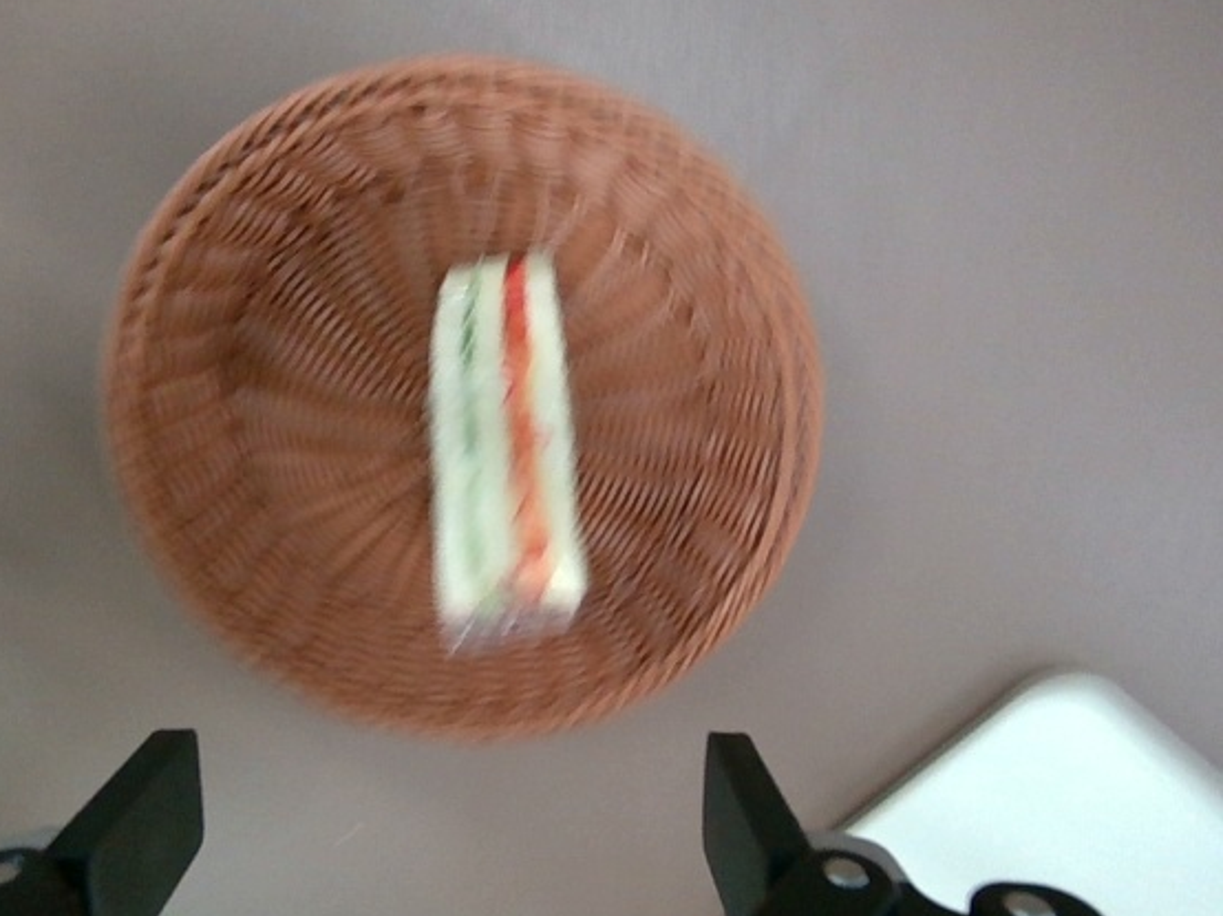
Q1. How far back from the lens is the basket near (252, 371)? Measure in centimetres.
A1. It's about 38.8 centimetres away.

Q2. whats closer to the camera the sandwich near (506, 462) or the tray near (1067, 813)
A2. The sandwich is closer to the camera.

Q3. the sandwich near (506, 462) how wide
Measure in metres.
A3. About 0.054 metres across.

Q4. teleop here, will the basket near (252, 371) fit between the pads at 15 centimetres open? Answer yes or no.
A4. No

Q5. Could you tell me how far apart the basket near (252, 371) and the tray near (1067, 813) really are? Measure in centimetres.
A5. Around 49.7 centimetres, point to point.

